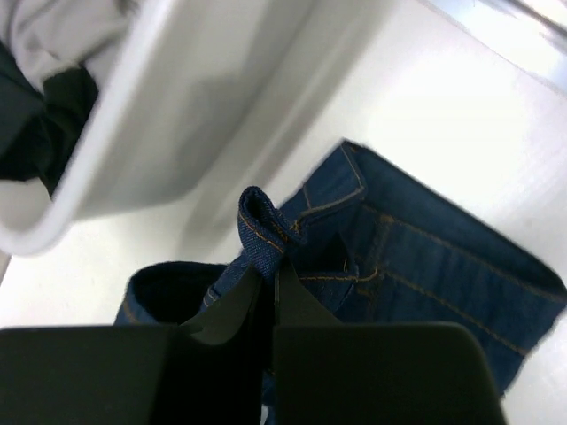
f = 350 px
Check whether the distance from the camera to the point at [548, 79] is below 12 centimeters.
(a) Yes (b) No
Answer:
(b) No
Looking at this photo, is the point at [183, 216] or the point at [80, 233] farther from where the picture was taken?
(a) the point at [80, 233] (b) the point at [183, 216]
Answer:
(a) the point at [80, 233]
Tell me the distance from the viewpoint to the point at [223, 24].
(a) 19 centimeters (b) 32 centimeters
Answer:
(a) 19 centimeters
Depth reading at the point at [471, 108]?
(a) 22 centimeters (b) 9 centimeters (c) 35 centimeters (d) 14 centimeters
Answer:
(a) 22 centimeters
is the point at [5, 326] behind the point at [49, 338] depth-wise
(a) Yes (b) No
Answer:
(a) Yes
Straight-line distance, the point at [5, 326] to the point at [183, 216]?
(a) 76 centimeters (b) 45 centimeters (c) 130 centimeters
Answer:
(b) 45 centimeters
